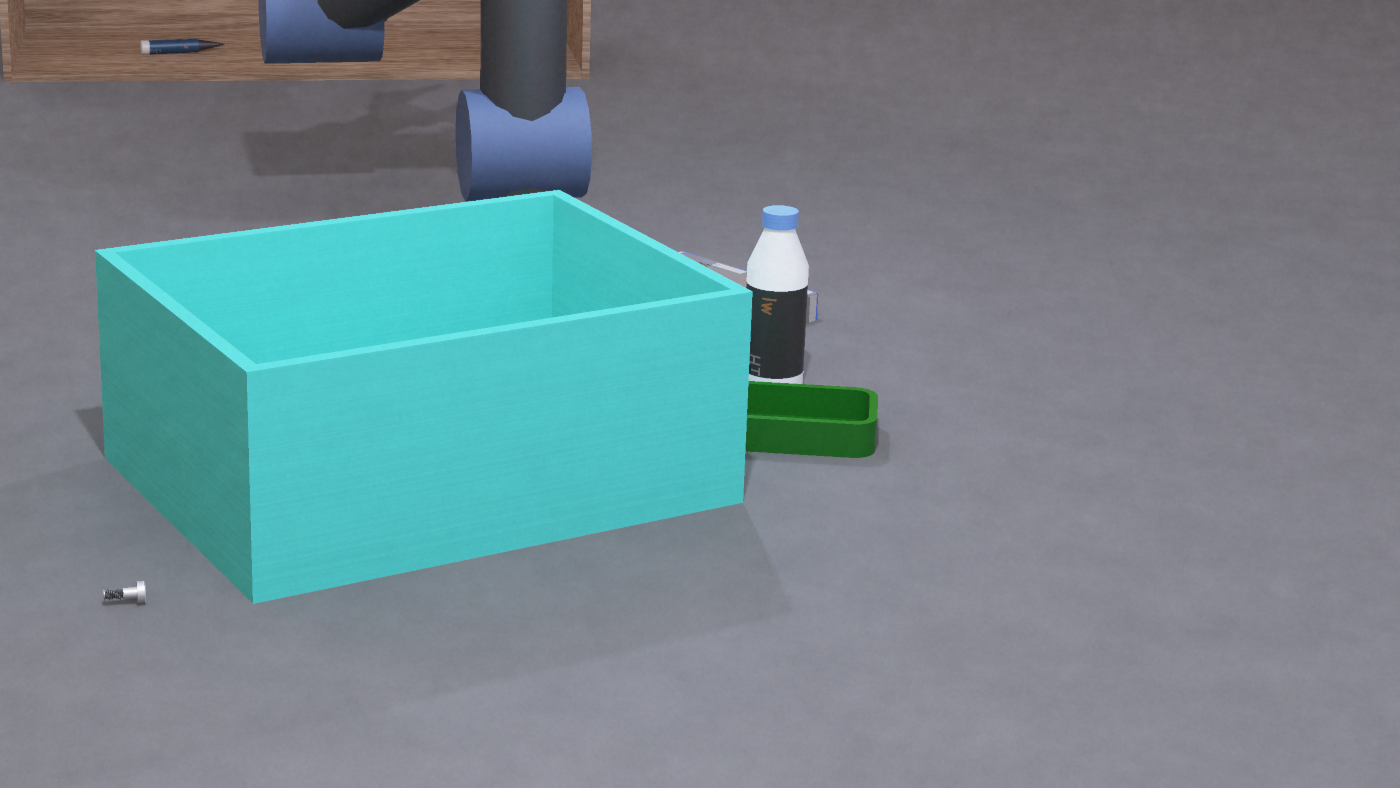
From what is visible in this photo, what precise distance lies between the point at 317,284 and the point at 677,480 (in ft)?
1.130

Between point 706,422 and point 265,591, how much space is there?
360 millimetres

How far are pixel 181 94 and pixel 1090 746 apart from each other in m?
1.809

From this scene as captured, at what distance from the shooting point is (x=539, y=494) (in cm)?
188.5

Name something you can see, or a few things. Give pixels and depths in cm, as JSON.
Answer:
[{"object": "bolt", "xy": [128, 593], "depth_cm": 177.5}, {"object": "tray", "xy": [811, 419], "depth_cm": 207.9}]

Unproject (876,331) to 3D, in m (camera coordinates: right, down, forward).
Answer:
(0.162, -0.057, 2.379)

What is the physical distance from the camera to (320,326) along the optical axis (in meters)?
2.076

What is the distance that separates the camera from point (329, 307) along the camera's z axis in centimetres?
207.4

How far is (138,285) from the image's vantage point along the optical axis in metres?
1.892

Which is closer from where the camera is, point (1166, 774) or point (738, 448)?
point (1166, 774)

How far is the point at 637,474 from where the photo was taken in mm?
1926

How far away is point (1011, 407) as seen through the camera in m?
2.204

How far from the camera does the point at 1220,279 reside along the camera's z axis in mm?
2565

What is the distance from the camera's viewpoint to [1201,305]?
248.5cm

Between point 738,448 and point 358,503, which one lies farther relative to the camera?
point 738,448

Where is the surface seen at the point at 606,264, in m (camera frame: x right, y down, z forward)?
(-0.075, -0.104, 2.092)

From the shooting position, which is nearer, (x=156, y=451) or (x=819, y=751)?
(x=819, y=751)

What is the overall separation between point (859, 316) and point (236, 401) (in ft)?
2.666
